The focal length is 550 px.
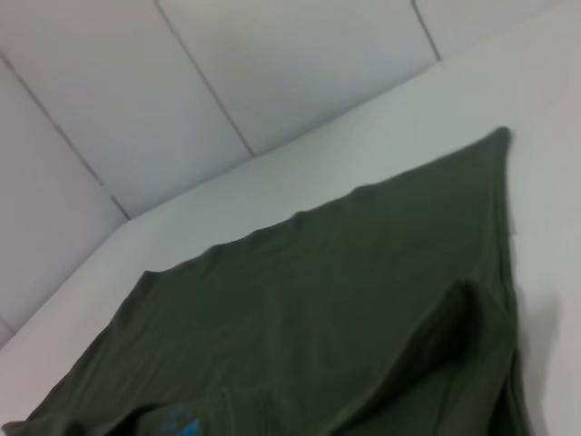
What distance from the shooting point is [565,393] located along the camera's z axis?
0.889 feet

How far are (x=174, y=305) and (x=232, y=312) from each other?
5.38 inches

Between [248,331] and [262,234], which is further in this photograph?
[262,234]

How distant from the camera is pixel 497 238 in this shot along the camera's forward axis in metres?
0.406

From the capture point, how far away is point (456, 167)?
0.547m

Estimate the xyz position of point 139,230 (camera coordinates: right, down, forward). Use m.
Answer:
(-0.327, 0.023, 1.154)

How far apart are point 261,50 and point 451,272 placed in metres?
0.719

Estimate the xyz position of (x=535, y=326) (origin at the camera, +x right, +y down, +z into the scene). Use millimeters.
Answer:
(137, 61, 318)

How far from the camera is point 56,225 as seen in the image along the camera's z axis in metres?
1.180

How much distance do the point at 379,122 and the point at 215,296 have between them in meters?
0.389

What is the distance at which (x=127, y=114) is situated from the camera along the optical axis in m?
1.174

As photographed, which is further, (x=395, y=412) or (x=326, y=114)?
(x=326, y=114)

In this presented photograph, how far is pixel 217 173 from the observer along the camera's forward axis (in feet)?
3.862

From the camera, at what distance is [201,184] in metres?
1.197

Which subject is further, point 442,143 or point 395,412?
point 442,143

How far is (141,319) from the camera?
0.688 m

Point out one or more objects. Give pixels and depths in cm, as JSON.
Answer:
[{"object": "shirt", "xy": [345, 291], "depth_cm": 46.0}]

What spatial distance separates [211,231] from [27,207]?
515 millimetres
